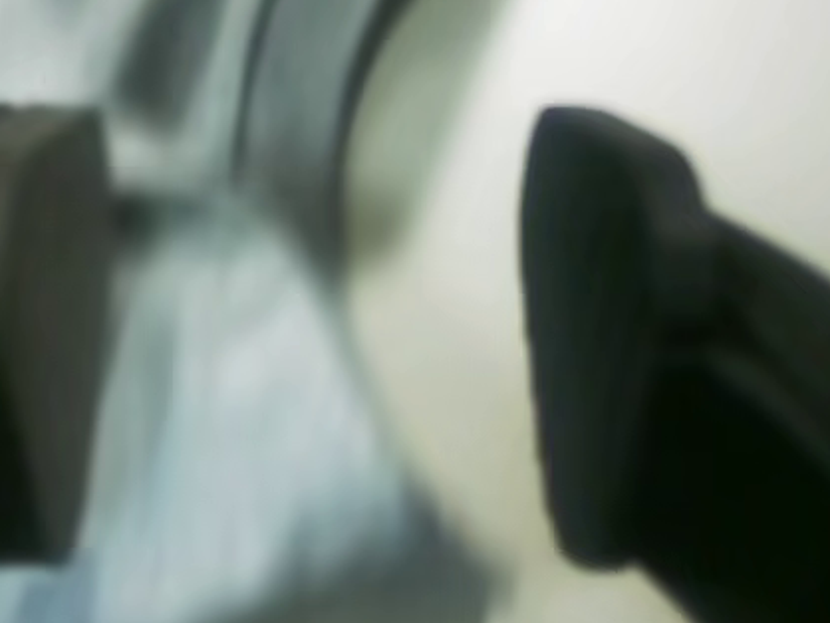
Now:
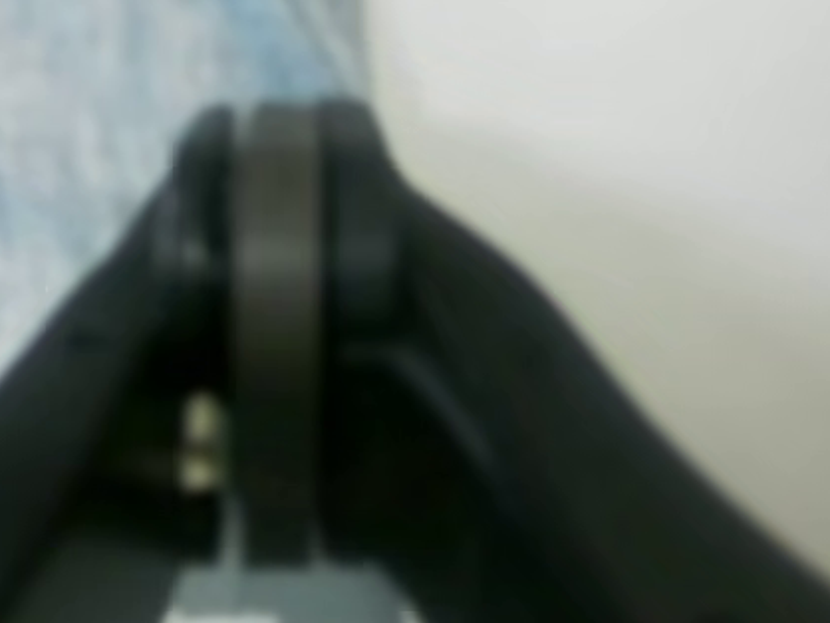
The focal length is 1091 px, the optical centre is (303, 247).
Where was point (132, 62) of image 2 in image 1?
[235, 481]
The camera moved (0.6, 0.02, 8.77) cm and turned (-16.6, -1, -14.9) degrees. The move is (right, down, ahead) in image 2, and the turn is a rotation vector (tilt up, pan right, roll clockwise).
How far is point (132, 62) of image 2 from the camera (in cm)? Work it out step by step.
Same point in image 1: (235, 481)
Lens distortion: small
Without the rotation = (235, 481) rotated by (16.6, 1, 14.9) degrees = (239, 142)
Parallax in x = 239 - 132 = 107 px
Pixels from centre = 239 - 303 = -64 px
Depth = (focal length · move right - pixels from centre · move ahead) / parallax = (1091 · 0.6 - (-64) · 8.77) / 107 = (654.6 - (-561.28)) / 107 = 1215.88 / 107 = 11.4 cm
